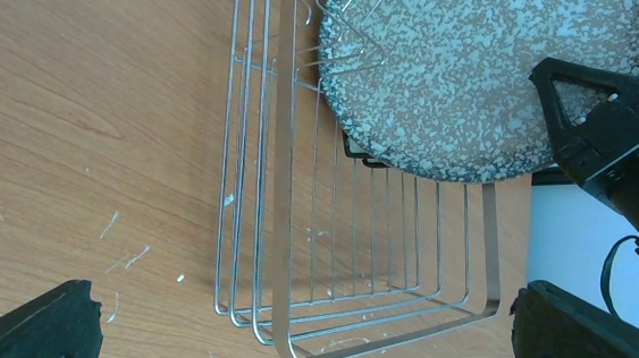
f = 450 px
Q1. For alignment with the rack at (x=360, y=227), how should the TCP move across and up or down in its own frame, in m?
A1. right 0.060, down 0.209

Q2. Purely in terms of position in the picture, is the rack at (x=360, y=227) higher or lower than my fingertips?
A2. higher

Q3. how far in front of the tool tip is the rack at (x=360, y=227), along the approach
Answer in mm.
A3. 331

